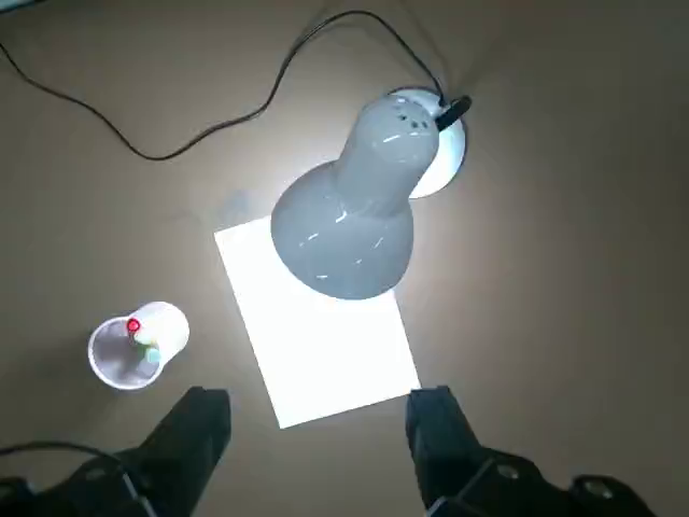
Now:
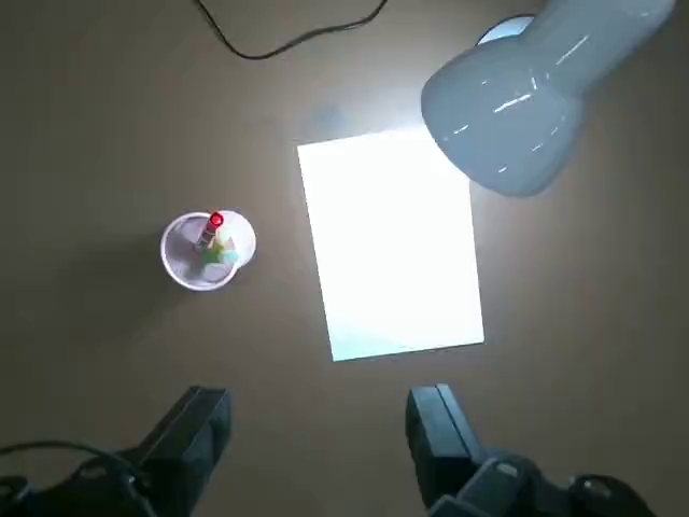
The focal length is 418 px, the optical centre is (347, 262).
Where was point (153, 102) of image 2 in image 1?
[71, 210]
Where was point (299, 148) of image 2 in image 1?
[216, 234]
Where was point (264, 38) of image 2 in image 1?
[168, 138]
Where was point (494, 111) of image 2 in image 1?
[325, 238]
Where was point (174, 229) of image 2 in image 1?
[100, 335]
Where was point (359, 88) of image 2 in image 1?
[264, 173]
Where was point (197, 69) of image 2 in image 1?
[109, 174]
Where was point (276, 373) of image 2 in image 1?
[227, 449]
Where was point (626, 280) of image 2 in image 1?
[544, 315]
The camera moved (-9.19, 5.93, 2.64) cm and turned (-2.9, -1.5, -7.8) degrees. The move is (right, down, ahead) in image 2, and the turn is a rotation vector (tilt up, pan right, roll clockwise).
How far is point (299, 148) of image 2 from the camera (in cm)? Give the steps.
Match in image 1: (216, 234)
Lens distortion: small
Corrected for the turn = (216, 234) rotated by (2.9, 1.5, 7.8) degrees = (234, 196)
Parallax in x = 234 - 299 = -65 px
Pixels from centre = 234 - 347 = -113 px
Depth = (focal length * move right - pixels from centre * move ahead) / parallax = (418 * (-9.19) - (-113) * 2.64) / (-65) = (-3841.42 - (-298.32)) / (-65) = -3543.1 / (-65) = 54.5 cm
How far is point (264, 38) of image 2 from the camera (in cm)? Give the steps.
Match in image 1: (168, 138)
Lens distortion: small
Corrected for the turn = (168, 138) rotated by (2.9, 1.5, 7.8) degrees = (198, 93)
Parallax in x = 198 - 264 = -66 px
Pixels from centre = 198 - 347 = -149 px
Depth = (focal length * move right - pixels from centre * move ahead) / parallax = (418 * (-9.19) - (-149) * 2.64) / (-66) = (-3841.42 - (-393.36)) / (-66) = -3448.06 / (-66) = 52.2 cm
